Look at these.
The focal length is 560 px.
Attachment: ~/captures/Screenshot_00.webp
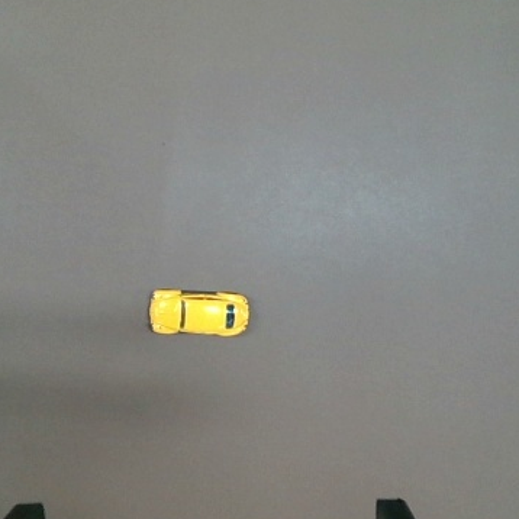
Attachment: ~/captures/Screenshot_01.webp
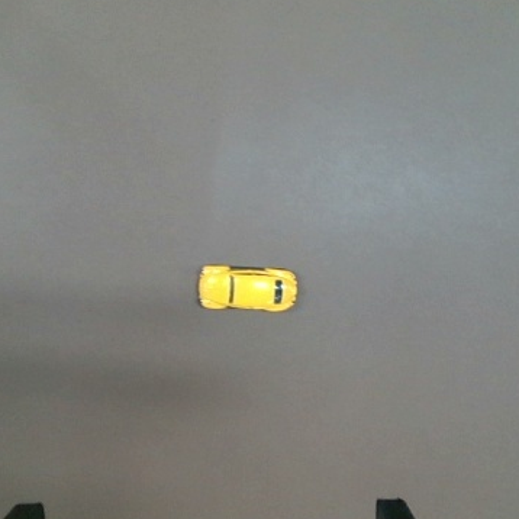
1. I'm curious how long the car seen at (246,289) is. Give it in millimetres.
106
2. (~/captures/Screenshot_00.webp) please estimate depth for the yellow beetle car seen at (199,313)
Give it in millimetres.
579
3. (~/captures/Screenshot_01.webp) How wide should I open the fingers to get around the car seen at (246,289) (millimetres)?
43
